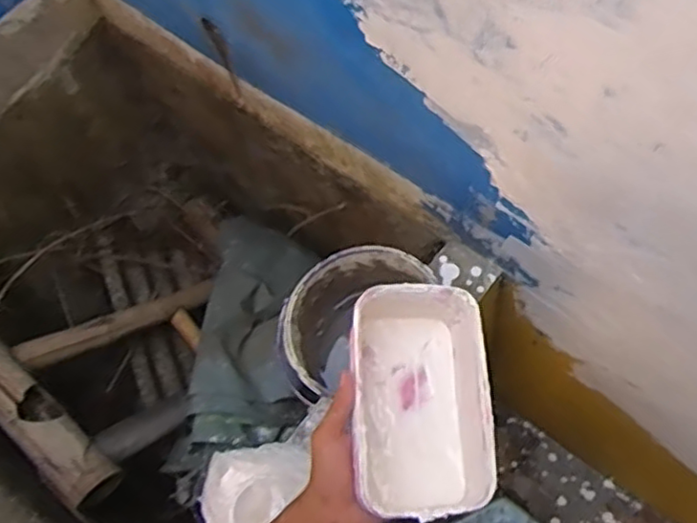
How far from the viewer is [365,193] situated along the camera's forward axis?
3.732 ft

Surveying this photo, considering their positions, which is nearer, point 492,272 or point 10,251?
point 492,272

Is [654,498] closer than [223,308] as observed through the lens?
No

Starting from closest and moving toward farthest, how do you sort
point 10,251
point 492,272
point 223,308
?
point 492,272
point 223,308
point 10,251

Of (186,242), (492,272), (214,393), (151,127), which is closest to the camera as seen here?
(492,272)

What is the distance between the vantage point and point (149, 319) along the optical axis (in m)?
1.45

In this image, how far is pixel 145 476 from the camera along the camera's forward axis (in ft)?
4.22

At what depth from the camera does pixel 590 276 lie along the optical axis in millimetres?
790

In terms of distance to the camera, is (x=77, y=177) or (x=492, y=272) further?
(x=77, y=177)

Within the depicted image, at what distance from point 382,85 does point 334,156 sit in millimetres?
279

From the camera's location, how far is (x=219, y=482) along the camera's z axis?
85.5cm

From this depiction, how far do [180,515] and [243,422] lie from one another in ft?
0.88

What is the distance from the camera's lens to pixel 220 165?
1847 mm

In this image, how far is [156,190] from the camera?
1699 mm

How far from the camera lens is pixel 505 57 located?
570 mm

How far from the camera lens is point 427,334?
0.63 meters

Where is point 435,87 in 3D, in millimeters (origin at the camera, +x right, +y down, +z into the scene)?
(92, -181, 690)

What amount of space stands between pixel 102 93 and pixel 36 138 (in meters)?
0.17

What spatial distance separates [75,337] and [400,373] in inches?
32.70

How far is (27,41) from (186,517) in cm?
87.4

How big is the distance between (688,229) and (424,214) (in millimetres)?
469

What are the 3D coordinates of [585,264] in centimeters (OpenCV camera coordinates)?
(28.7, 0.3, 77.2)

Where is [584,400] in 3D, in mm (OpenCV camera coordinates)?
(576, 338, 1547)
